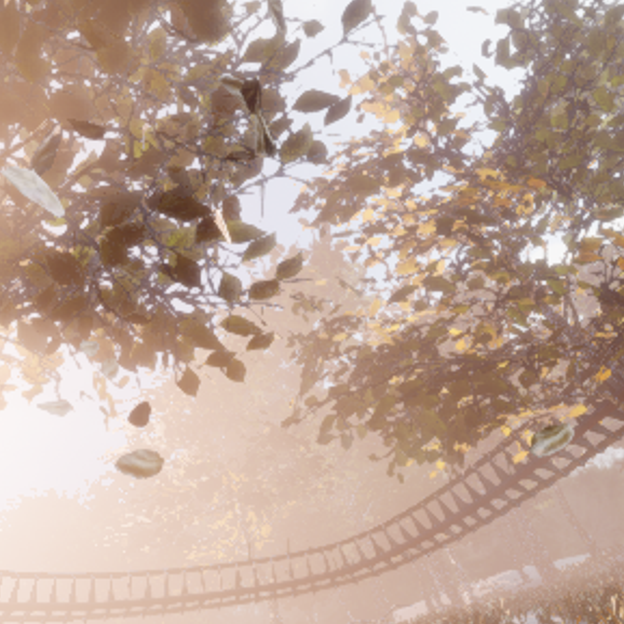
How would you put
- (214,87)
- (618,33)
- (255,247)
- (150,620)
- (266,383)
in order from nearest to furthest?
(214,87), (255,247), (618,33), (266,383), (150,620)

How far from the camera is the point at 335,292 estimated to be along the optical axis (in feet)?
242

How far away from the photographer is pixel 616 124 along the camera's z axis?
830 inches

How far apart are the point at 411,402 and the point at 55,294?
13.1m

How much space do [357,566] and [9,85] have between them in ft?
98.0

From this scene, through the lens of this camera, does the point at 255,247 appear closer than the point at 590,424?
Yes

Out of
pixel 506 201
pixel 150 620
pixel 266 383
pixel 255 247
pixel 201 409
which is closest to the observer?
pixel 255 247

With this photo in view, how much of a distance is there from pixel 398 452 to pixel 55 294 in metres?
19.6

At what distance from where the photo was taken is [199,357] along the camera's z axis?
55654mm

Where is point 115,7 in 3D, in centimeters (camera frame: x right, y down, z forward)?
(-150, -217, 554)

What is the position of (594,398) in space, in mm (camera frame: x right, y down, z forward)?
(8607, 2945, 22904)

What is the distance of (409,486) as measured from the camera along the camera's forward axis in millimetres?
66918

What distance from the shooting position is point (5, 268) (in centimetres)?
681

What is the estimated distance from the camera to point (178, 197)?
22.2ft

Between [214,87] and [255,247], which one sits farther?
[255,247]

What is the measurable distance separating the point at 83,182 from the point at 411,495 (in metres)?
58.4

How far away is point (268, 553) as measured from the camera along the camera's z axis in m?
75.3

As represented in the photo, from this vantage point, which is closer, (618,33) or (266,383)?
(618,33)

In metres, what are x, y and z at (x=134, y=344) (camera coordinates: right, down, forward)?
(-2.34, 0.45, 8.92)

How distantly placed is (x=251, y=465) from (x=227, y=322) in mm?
40610

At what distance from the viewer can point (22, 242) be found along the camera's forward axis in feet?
23.2

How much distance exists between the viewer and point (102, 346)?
8.85m

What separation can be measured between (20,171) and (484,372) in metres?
16.9
